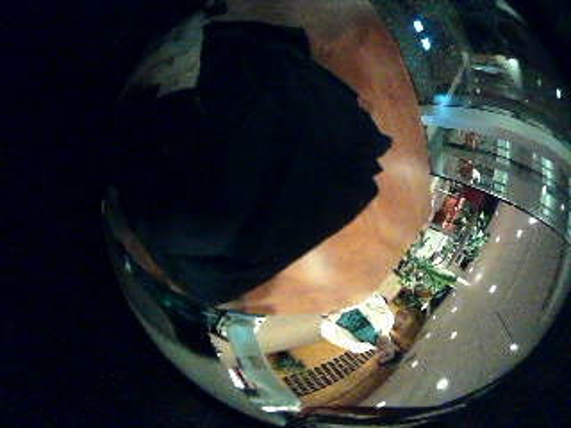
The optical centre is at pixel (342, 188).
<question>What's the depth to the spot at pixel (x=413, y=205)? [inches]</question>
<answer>16.9 in</answer>
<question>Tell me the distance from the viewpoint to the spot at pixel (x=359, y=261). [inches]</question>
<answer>13.2 in</answer>
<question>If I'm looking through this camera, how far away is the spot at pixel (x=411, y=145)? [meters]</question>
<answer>0.299 m</answer>
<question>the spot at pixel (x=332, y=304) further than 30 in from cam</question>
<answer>No</answer>
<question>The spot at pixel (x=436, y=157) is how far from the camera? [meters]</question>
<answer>1.167 m</answer>
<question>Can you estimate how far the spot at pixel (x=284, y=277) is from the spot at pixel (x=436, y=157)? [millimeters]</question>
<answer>1507 mm</answer>
